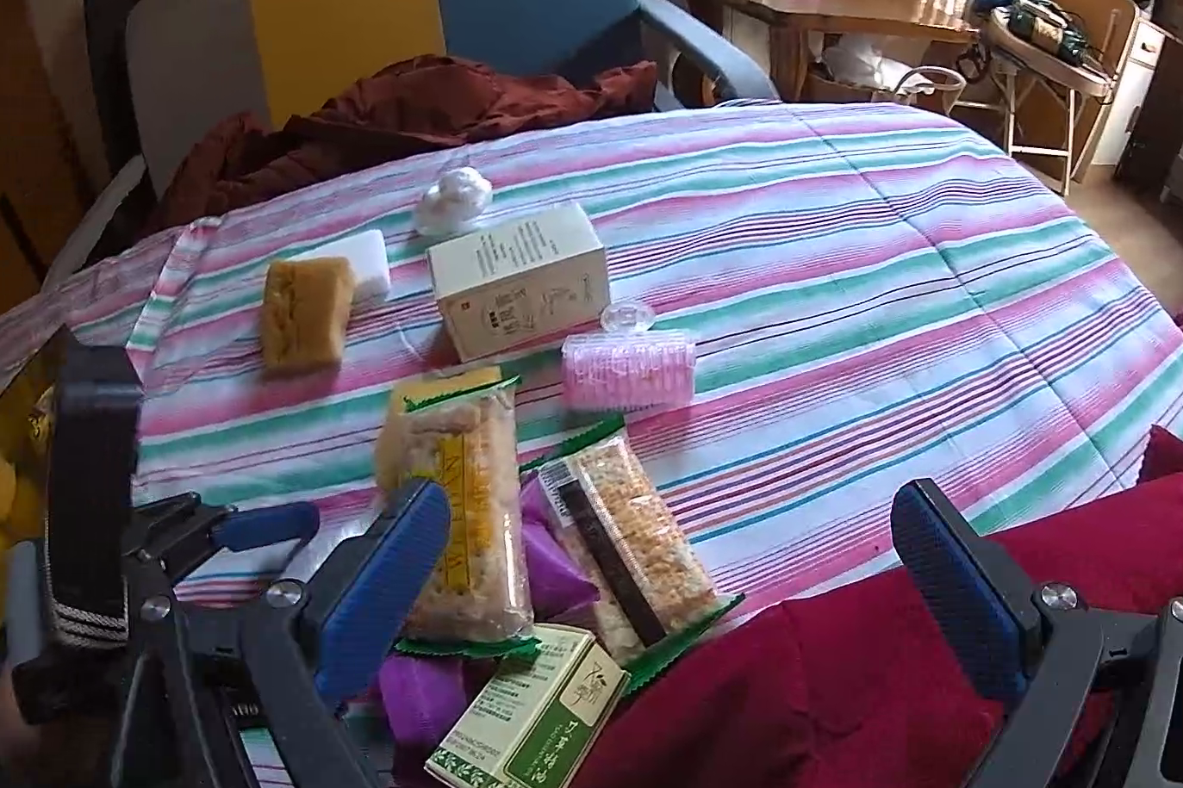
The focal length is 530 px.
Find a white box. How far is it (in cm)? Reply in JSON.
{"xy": [518, 275], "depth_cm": 27.5}
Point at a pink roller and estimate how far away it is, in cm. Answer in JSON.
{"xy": [630, 369], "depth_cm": 25.3}
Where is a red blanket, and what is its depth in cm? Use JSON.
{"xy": [931, 671], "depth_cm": 11.8}
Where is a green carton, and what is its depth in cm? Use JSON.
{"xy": [535, 714], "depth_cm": 12.7}
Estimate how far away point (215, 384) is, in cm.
26.8
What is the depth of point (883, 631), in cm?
13.5
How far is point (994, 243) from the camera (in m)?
0.386
